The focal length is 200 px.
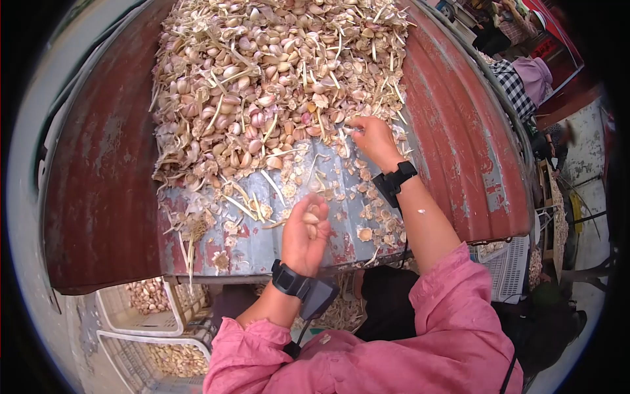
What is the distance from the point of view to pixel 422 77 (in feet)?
1.231

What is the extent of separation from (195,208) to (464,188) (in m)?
0.508

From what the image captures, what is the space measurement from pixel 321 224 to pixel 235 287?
0.691 feet

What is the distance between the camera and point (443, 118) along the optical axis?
1.124ft

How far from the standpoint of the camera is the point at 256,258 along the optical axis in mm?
332

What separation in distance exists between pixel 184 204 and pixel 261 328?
10.47 inches

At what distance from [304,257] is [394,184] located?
0.579 feet

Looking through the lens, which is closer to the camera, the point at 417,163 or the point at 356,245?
the point at 356,245

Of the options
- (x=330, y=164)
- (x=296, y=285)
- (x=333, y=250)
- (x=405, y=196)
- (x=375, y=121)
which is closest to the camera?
(x=296, y=285)

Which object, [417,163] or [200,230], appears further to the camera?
[417,163]

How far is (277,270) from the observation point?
26.6 centimetres

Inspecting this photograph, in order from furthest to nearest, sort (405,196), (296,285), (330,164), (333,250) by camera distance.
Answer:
(330,164), (333,250), (405,196), (296,285)

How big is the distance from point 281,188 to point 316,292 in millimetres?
207

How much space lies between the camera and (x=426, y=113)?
39.1 centimetres

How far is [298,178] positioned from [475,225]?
0.355m

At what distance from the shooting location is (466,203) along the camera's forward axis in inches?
11.99

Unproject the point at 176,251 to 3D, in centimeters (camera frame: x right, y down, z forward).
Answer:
(-26.2, 10.3, 30.6)

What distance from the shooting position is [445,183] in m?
0.358

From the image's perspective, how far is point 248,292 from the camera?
1.139ft

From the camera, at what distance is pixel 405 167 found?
290 mm

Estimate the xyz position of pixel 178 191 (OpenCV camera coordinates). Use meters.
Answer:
(-0.272, -0.011, 0.337)

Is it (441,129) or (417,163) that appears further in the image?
(417,163)

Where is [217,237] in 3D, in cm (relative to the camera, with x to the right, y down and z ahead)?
(-17.8, 7.5, 33.1)
